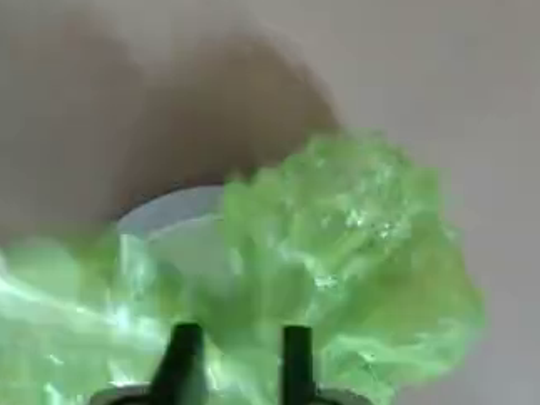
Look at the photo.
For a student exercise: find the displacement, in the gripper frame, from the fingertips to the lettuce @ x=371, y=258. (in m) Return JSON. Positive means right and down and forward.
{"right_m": 0.032, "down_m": -0.021, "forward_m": 0.015}

